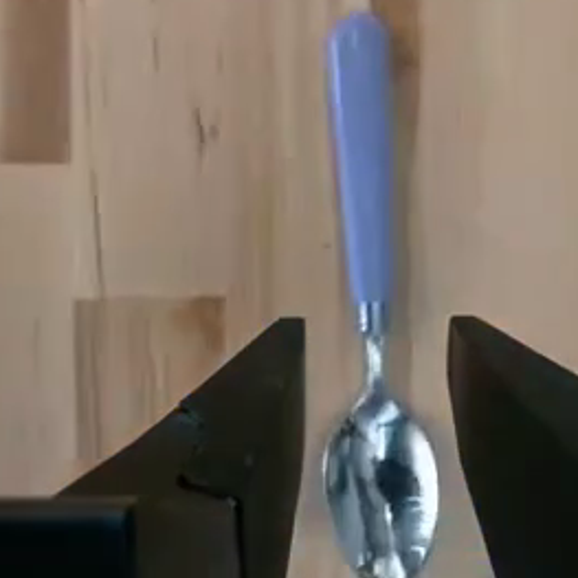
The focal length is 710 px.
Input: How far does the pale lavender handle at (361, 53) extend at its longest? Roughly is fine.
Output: around 0.09 m
